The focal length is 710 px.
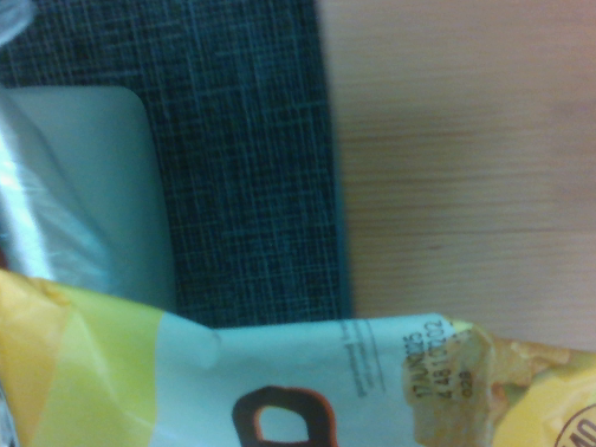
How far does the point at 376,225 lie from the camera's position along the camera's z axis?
0.253m

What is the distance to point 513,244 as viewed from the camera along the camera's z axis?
0.252 metres

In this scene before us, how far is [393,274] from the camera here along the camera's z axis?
0.849 feet

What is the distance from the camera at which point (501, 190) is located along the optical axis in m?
0.246

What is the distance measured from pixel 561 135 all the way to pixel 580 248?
0.042 meters

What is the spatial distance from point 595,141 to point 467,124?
0.137 ft

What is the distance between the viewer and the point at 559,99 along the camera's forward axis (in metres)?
0.234

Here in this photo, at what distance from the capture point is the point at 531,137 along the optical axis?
239 mm

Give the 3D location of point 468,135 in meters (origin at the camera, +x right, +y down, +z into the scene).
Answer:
(0.056, -0.029, 0.239)

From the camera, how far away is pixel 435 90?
23.4 cm

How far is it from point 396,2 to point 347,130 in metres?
0.044

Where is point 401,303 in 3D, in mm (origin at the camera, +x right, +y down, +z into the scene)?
(37, 29, 262)

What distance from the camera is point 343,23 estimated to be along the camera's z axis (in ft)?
0.763

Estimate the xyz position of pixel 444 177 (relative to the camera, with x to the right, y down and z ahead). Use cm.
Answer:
(4.9, -1.5, 24.5)

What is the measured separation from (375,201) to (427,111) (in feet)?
0.117

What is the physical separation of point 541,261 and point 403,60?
8.6cm

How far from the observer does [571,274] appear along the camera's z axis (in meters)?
0.256

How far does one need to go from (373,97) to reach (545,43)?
5.6 centimetres
